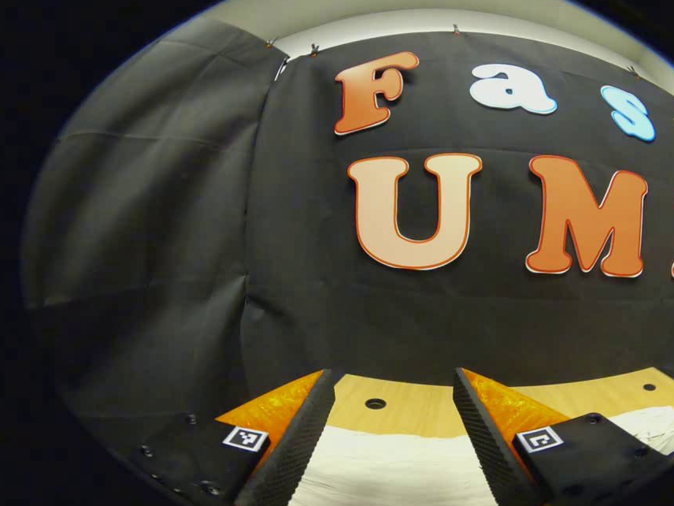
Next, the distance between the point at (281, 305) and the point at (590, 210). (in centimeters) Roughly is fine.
91 centimeters

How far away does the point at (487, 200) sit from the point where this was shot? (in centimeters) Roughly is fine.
53 centimeters

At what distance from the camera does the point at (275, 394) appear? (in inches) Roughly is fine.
4 inches

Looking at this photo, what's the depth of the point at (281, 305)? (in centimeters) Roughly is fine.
71 centimeters

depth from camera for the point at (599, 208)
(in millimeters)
369 millimeters

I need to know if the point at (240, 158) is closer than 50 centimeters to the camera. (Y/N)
N

